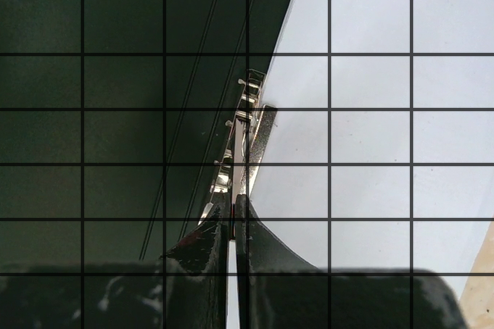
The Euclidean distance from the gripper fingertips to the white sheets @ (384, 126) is 0.124 m.
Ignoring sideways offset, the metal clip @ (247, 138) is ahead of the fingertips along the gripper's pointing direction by 0.048 m.
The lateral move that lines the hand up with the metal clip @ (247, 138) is 0.008 m right.
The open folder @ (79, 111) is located 0.093 m from the end effector's fingertips.
